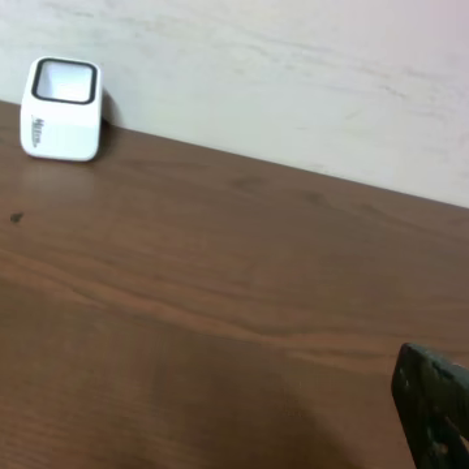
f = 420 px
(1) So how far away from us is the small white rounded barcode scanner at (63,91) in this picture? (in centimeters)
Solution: 49.2 centimeters
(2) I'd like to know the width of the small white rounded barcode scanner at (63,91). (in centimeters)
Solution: 8.6 centimeters
